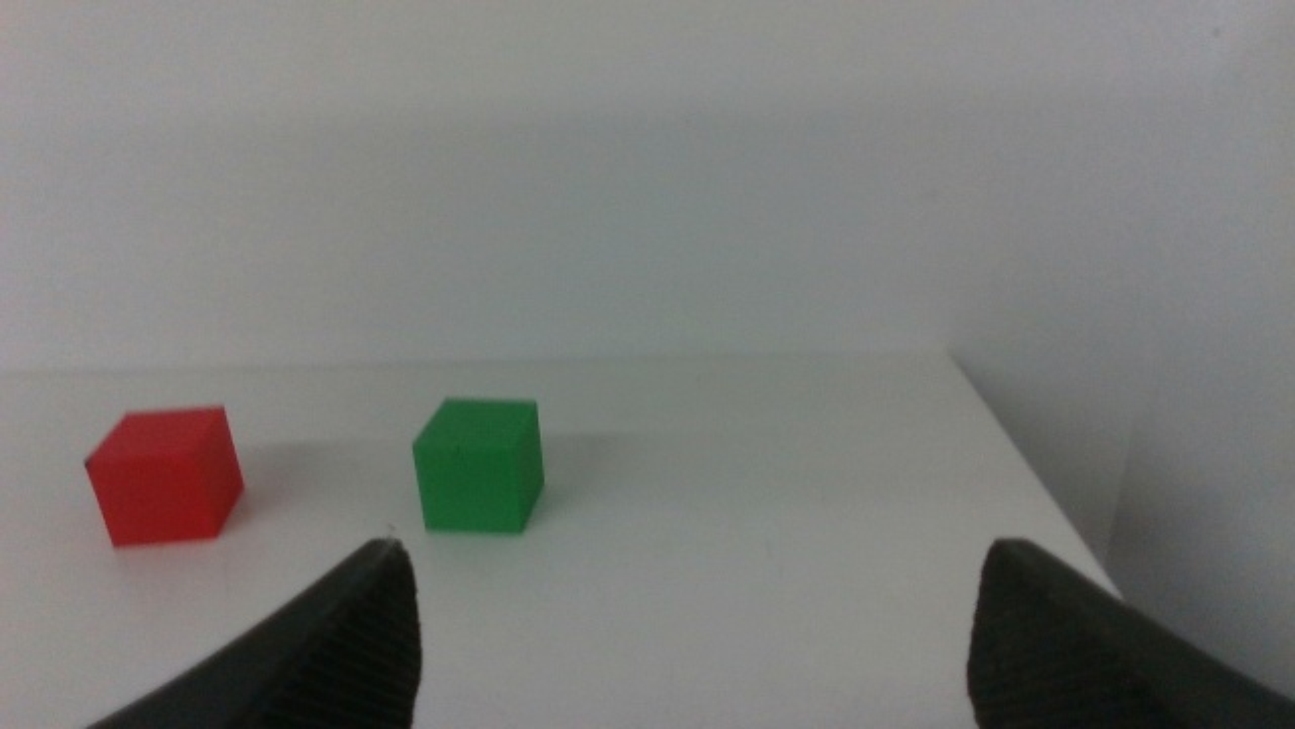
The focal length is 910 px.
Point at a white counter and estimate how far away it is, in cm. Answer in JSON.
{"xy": [769, 509], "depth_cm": 47.3}
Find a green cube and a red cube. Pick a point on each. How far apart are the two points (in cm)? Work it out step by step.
Green cube: pixel (480, 464), depth ≈ 44.7 cm
Red cube: pixel (164, 476), depth ≈ 45.0 cm
Offset in the image plane ≈ 15.5 cm
Depth offset = 45.0 - 44.7 = 0.3 cm
Total distance = √(offset in the image plane² + depth offset²) = √(15.5² + 0.3²) = 15.5 cm
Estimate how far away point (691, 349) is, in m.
0.654
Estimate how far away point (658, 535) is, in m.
0.455
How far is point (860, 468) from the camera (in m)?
0.508
